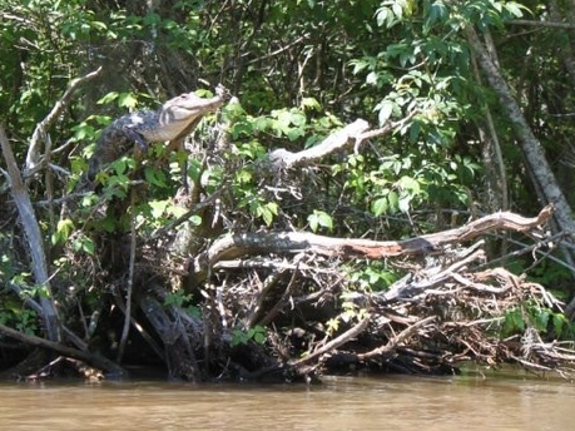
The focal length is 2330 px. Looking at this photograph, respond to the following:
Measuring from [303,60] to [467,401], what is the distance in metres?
9.17

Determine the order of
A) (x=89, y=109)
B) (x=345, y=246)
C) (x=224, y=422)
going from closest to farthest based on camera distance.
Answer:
(x=224, y=422), (x=345, y=246), (x=89, y=109)

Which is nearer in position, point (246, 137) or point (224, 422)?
point (224, 422)

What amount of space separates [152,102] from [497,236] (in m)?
3.91

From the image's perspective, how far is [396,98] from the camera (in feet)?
63.0

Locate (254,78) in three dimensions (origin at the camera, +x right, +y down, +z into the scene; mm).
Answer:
(-340, -1432, 24308)

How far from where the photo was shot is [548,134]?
27.5 m

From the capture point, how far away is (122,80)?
21.2 metres

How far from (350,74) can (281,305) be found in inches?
292

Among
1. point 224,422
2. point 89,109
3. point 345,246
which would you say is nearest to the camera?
point 224,422

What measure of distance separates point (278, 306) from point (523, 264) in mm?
5963

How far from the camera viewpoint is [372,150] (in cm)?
2106

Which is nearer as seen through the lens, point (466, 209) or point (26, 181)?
point (26, 181)

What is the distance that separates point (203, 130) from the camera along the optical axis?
57.7 ft

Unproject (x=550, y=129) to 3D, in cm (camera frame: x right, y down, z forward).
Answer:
(311, -101, 2751)

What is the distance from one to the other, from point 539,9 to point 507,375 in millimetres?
7808

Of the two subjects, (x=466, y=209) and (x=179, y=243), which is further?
(x=466, y=209)

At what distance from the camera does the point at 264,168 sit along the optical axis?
17.6 metres

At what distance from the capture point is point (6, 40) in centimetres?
2152

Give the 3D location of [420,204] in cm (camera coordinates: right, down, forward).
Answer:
(121, -10, 2129)

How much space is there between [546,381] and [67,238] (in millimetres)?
4181

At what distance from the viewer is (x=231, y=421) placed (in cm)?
1387

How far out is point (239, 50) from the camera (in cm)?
2397
